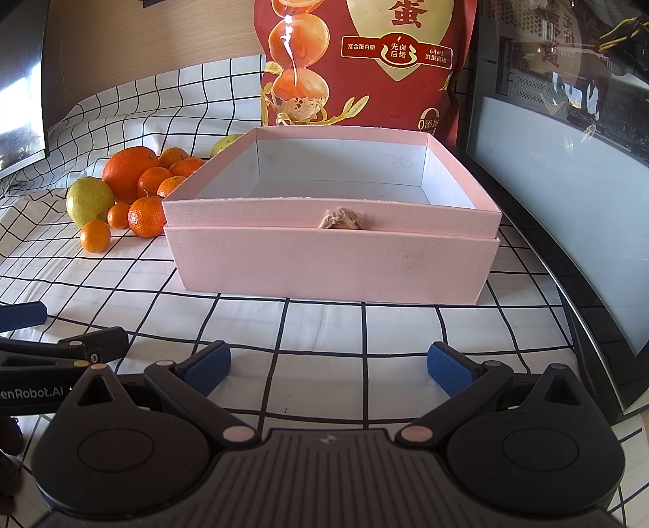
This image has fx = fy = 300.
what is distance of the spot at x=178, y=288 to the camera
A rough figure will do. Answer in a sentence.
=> In camera coordinates, the spot at x=178, y=288 has a depth of 20 centimeters.
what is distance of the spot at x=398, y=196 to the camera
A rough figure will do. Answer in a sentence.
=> In camera coordinates, the spot at x=398, y=196 has a depth of 31 centimeters.
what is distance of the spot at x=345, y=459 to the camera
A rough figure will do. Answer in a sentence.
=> In camera coordinates, the spot at x=345, y=459 has a depth of 5 centimeters.
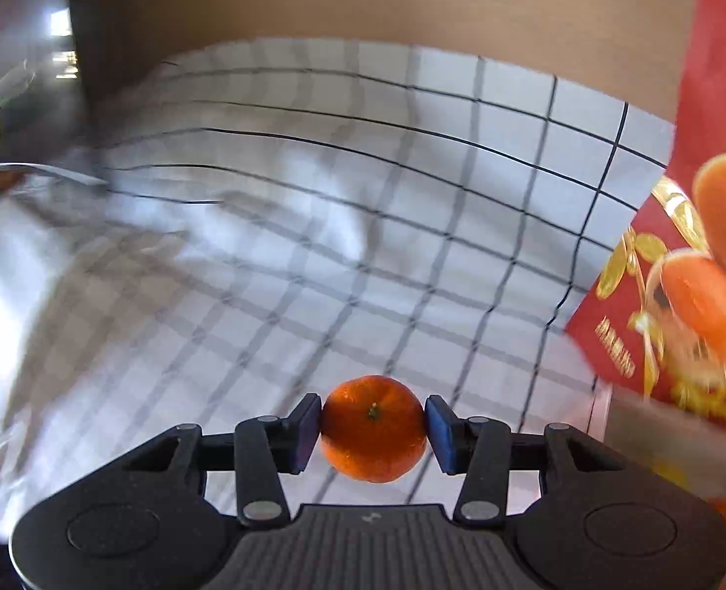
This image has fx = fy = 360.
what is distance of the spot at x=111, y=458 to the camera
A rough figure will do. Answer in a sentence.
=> In camera coordinates, the spot at x=111, y=458 has a depth of 20 centimeters.
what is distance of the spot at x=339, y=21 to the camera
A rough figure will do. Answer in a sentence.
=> In camera coordinates, the spot at x=339, y=21 has a depth of 21 centimeters.
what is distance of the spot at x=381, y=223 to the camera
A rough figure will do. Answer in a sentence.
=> In camera coordinates, the spot at x=381, y=223 has a depth of 25 centimeters.
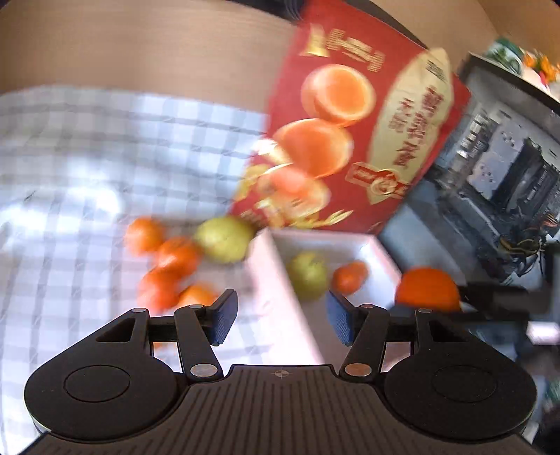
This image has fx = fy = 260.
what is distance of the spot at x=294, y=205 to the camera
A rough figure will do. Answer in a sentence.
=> In camera coordinates, the spot at x=294, y=205 has a depth of 35 centimeters.
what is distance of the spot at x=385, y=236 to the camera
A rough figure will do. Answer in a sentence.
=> In camera coordinates, the spot at x=385, y=236 has a depth of 46 centimeters.
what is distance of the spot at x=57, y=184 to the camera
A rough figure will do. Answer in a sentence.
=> In camera coordinates, the spot at x=57, y=184 has a depth of 23 centimeters.
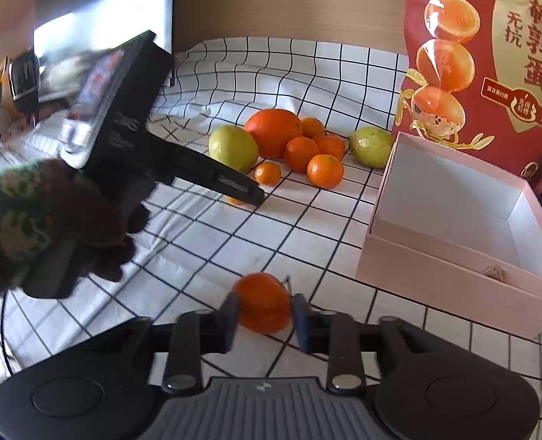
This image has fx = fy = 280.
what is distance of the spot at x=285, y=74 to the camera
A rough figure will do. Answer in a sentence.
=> In camera coordinates, the spot at x=285, y=74 has a depth of 46 centimeters.
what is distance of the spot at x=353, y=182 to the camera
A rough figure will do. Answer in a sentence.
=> In camera coordinates, the spot at x=353, y=182 has a depth of 35 centimeters.
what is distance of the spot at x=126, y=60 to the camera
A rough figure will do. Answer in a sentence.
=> In camera coordinates, the spot at x=126, y=60 has a depth of 13 centimeters.
